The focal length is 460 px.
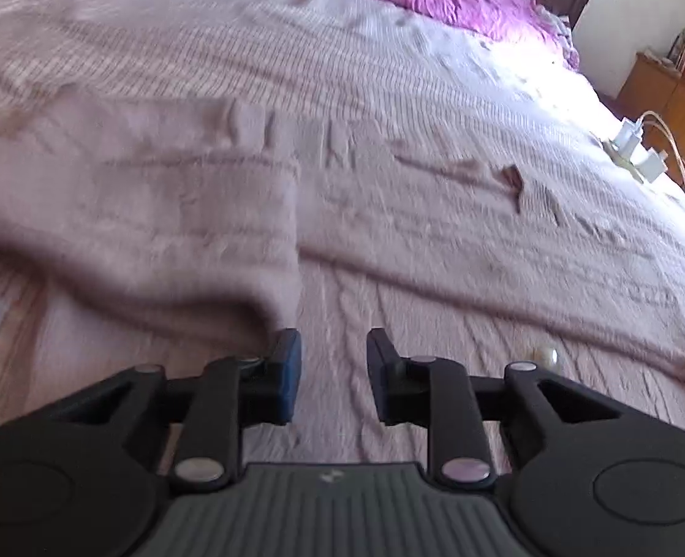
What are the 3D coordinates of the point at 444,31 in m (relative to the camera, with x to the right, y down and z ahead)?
(0.306, -0.717, 1.173)

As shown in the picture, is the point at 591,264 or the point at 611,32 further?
the point at 611,32

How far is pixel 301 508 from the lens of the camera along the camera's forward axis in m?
0.06

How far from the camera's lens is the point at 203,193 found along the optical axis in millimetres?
203

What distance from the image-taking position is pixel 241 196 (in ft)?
0.68

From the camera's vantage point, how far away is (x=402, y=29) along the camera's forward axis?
0.92 metres

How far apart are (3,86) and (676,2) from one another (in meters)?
2.96

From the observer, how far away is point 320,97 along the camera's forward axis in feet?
1.30

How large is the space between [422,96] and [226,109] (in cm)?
29.2

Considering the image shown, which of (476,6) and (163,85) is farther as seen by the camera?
(476,6)

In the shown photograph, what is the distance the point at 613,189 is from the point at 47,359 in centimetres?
64.3

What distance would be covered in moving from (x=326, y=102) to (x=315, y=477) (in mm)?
377

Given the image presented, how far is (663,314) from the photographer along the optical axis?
0.34 m

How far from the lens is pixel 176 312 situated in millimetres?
167

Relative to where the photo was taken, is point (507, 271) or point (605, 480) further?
point (507, 271)

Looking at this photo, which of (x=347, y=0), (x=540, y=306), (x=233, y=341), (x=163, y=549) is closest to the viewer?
(x=163, y=549)

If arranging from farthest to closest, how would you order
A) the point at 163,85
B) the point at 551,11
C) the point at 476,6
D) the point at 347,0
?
the point at 551,11, the point at 476,6, the point at 347,0, the point at 163,85

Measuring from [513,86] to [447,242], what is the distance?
798 millimetres

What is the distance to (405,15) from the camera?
1.15 meters

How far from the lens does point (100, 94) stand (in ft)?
0.88

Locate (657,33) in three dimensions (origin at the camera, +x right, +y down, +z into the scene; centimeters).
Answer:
(181.5, -132.6, 184.4)

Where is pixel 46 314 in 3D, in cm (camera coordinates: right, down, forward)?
(-10.8, 1.6, 14.1)

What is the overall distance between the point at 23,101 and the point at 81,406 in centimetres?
26.9
